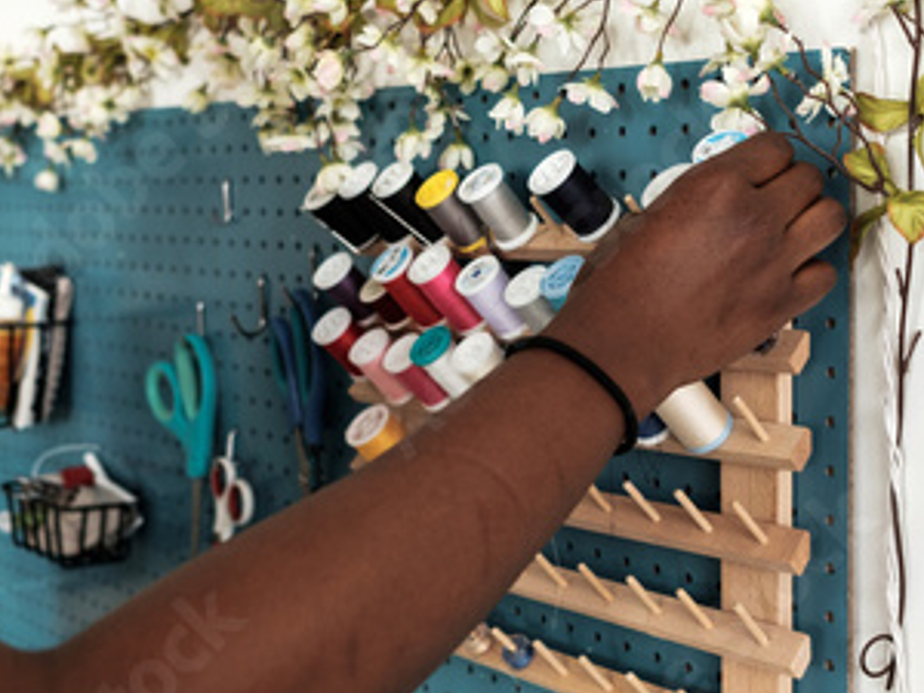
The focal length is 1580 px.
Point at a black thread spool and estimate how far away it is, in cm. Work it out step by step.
Position in the image: (574, 195)
Endpoints: (543, 161), (608, 229)
Apparent size = √((608 - 543)² + (229 - 161)²) = 94 px
Real size ≈ 5.1 cm
Distance from the camera = focal length · real size / apparent size = 1580 · 5.1 / 94 = 85.7 cm
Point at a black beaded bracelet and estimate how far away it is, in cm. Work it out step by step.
Position in the image: (595, 374)
Endpoints: (528, 337), (636, 426)
Apparent size = √((636 - 528)² + (426 - 337)²) = 140 px
Real size ≈ 6.2 cm
Distance from the camera = focal length · real size / apparent size = 1580 · 6.2 / 140 = 70.0 cm
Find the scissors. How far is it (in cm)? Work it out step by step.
Position in the image: (186, 414)
Endpoints: (183, 337), (198, 549)
Apparent size = √((198 - 183)² + (549 - 337)²) = 213 px
Real size ≈ 16.2 cm
Distance from the camera = focal length · real size / apparent size = 1580 · 16.2 / 213 = 120.2 cm
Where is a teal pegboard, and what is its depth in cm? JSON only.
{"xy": [217, 263], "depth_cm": 120.1}
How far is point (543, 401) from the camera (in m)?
0.68
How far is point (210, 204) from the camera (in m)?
1.21
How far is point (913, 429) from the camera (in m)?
0.83
